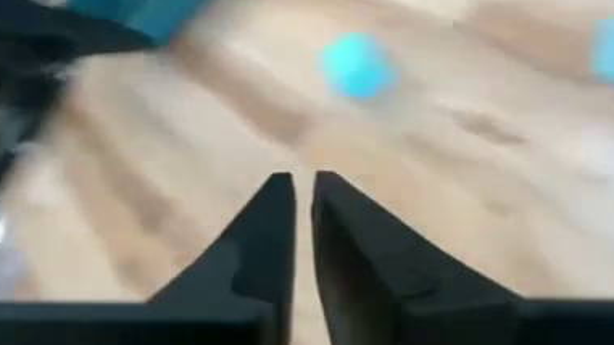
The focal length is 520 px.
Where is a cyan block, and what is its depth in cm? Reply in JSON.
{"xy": [355, 60], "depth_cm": 34.3}
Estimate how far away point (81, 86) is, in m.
0.612
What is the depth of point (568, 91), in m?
0.282
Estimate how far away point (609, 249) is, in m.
0.246
